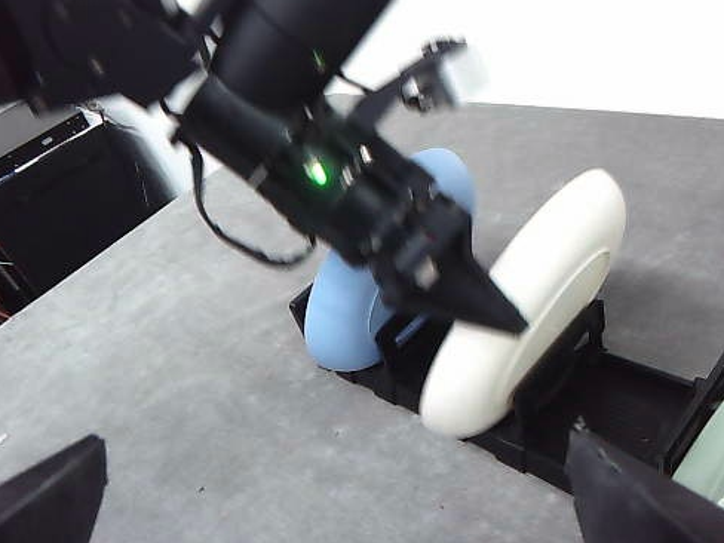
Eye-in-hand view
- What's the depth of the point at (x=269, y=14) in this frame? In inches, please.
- About 11.4 inches.
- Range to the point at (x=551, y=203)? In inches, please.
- About 15.5 inches.
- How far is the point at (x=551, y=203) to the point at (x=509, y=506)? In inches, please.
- About 8.3 inches.
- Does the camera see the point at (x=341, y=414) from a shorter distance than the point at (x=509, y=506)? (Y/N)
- N.
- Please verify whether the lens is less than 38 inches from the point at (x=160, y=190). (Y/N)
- N.
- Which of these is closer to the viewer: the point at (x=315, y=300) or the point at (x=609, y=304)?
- The point at (x=315, y=300).
